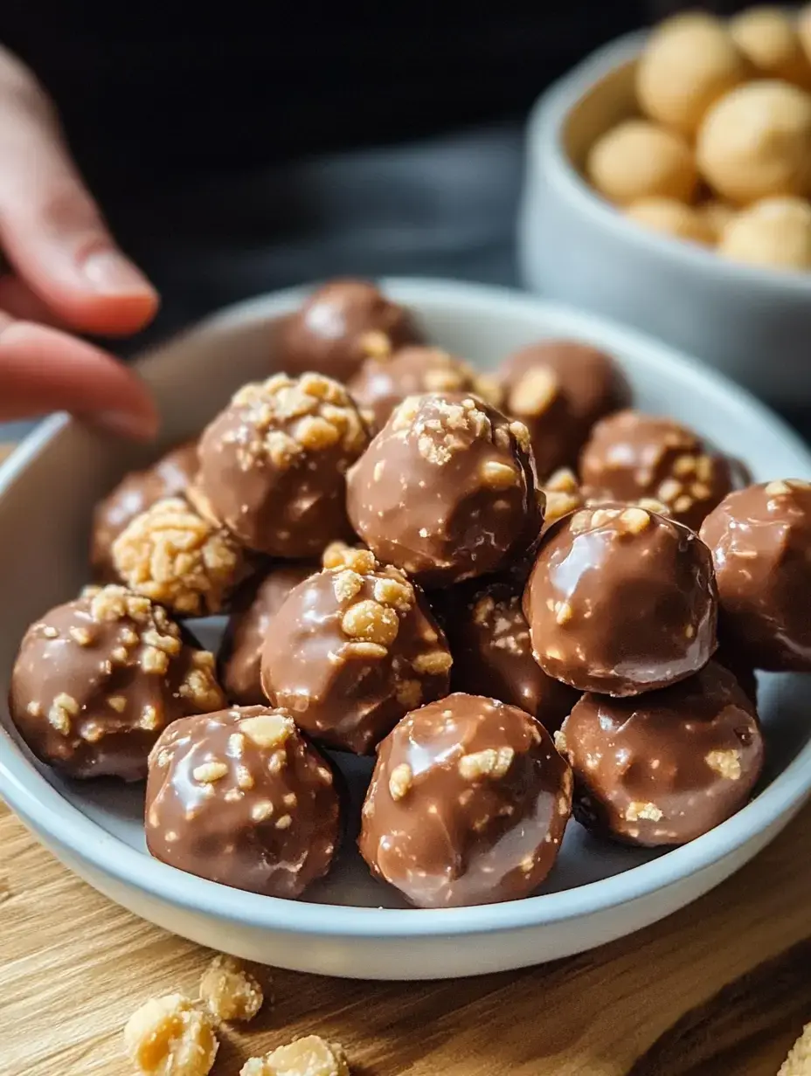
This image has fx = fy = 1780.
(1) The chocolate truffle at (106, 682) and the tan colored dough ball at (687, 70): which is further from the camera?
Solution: The tan colored dough ball
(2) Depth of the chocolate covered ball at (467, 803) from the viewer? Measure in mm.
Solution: 253 millimeters
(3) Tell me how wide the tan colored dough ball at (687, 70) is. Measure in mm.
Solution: 26 millimeters
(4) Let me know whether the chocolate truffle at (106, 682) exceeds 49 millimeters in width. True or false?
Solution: False
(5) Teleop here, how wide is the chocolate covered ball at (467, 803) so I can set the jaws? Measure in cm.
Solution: 3.0 centimeters
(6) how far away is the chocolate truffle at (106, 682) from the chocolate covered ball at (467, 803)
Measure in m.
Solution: 0.061 meters
